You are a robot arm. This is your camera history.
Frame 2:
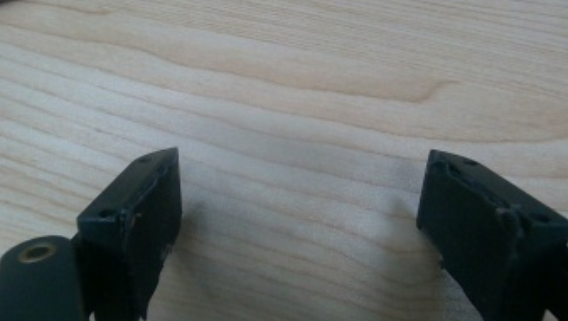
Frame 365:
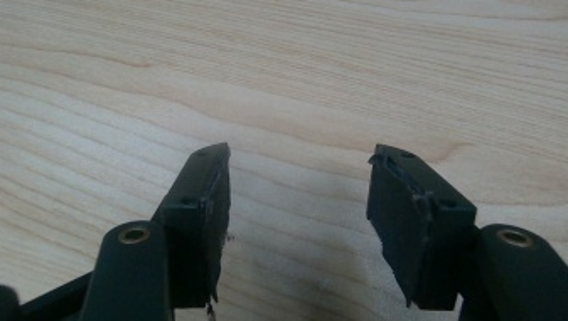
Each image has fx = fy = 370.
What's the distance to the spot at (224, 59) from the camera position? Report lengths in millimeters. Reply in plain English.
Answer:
From the viewpoint of this photo, the spot at (224, 59) is 164 mm away.
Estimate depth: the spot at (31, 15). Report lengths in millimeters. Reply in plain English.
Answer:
The camera sees the spot at (31, 15) at a depth of 175 mm.
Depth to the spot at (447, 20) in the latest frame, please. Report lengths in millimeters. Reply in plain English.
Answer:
The image puts the spot at (447, 20) in the latest frame at a depth of 183 mm.
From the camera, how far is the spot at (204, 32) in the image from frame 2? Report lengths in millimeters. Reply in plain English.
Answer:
The distance from the camera to the spot at (204, 32) in the image from frame 2 is 141 mm.
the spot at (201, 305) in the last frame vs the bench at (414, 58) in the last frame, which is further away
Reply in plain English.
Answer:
Between the spot at (201, 305) in the last frame and the bench at (414, 58) in the last frame, the object deeper in the scene is the bench at (414, 58) in the last frame.
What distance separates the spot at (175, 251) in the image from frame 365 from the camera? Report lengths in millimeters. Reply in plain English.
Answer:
Measured from the camera, the spot at (175, 251) in the image from frame 365 is 72 mm away.
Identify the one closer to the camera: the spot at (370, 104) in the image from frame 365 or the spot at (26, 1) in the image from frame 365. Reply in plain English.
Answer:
In the comparison between the spot at (370, 104) in the image from frame 365 and the spot at (26, 1) in the image from frame 365, the closer to the camera is the spot at (370, 104) in the image from frame 365.
